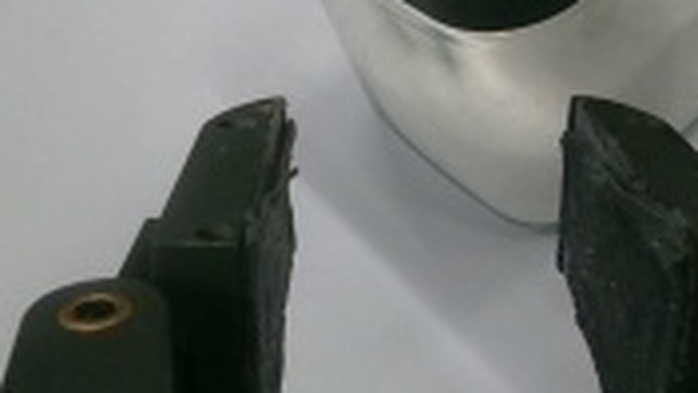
Operator: What is the depth value of the surface at x=454, y=121?
Robot: 0.165 meters
Operator: What is the depth value of the surface at x=73, y=45?
Robot: 0.269 meters
Operator: What is the depth value of the surface at x=553, y=37?
Robot: 0.144 meters
Operator: What is the depth value of the surface at x=25, y=172?
Robot: 0.244 meters
Operator: What is the depth value of the surface at x=565, y=343?
Robot: 0.172 meters
